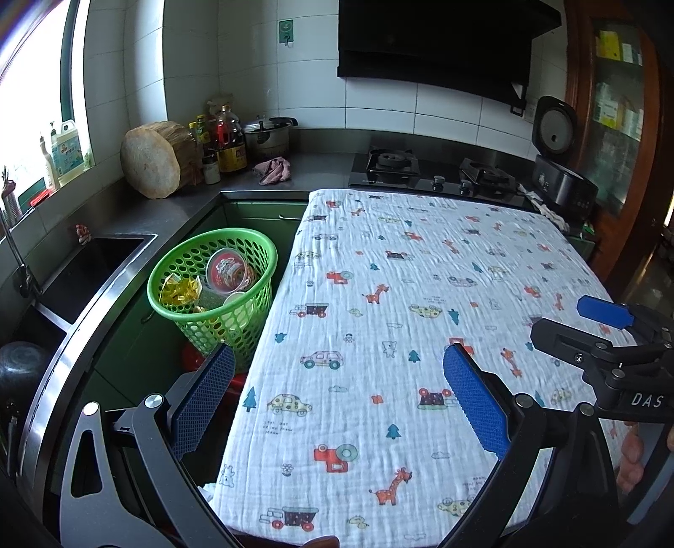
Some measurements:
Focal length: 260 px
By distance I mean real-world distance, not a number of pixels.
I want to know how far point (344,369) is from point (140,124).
About 120.3cm apart.
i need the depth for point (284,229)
Depth: 87.7cm.
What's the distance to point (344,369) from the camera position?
It's 30.9cm away.
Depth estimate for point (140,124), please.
That's 72.2cm.
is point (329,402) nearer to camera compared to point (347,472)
No.
